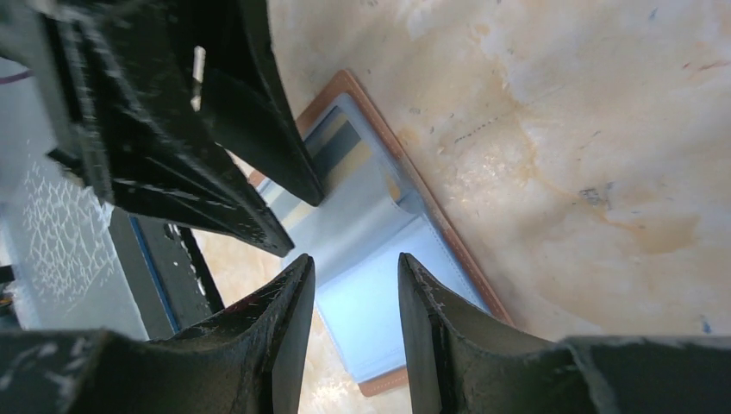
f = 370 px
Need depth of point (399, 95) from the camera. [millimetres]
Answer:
186 millimetres
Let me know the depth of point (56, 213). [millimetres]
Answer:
475 millimetres
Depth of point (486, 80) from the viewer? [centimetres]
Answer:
16.2 centimetres
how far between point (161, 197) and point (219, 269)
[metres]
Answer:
0.143 metres
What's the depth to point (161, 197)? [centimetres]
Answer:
16.6 centimetres
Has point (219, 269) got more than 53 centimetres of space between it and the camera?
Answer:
No
